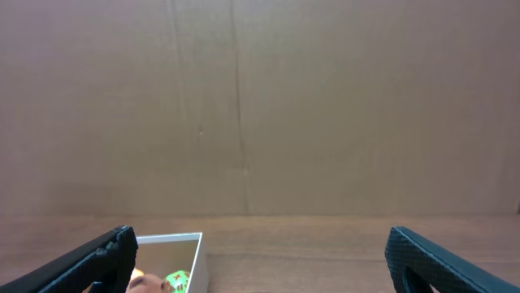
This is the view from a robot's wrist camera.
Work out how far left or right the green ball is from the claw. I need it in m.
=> 0.127 m to the left
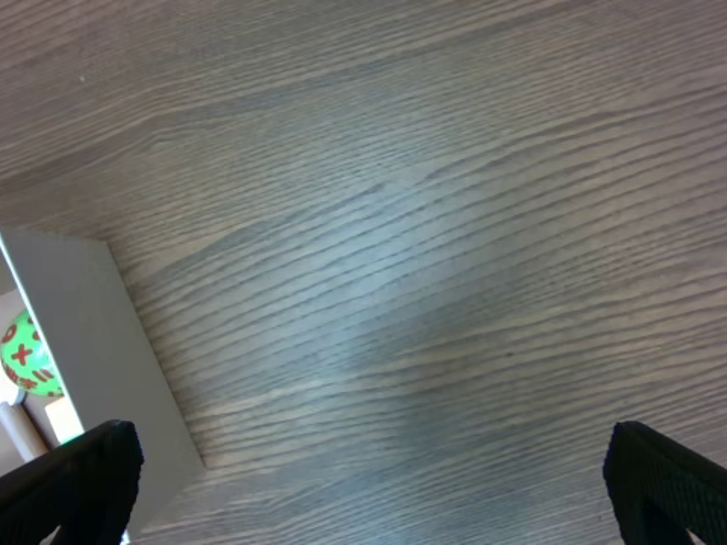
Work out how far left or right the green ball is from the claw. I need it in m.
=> 0.208 m to the left
